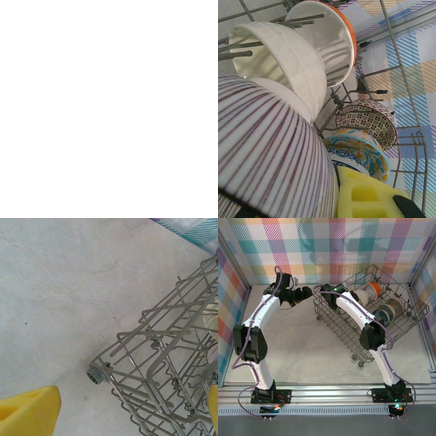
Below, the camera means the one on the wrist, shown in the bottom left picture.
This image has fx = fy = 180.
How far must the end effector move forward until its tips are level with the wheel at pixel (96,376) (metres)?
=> About 0.130 metres.
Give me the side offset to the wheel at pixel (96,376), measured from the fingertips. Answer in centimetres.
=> Around 5.1 centimetres to the left.
